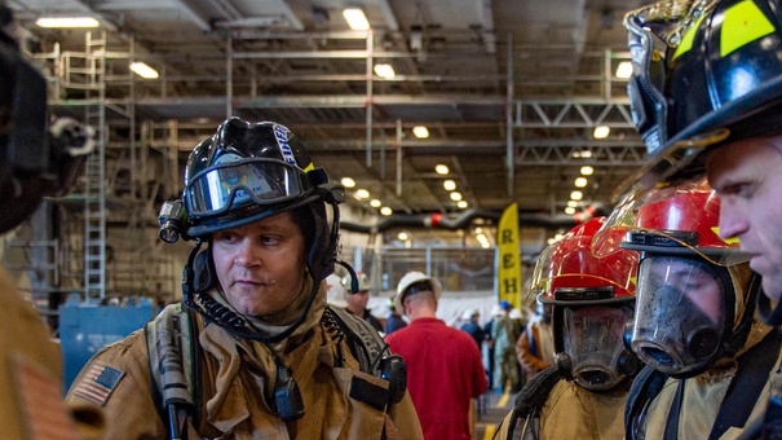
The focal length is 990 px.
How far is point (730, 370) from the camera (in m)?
1.62
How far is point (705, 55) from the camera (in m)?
1.24
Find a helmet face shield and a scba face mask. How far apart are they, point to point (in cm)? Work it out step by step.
Helmet face shield: at (243, 184), depth: about 170.3 cm
Scba face mask: at (681, 313), depth: about 163.6 cm
Offset across the image: about 76.8 cm
Depth offset = 170.3 - 163.6 = 6.7 cm
Total distance = sqrt(offset across the image^2 + depth offset^2) = sqrt(76.8^2 + 6.7^2) = 77.1 cm
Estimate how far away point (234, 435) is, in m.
1.61
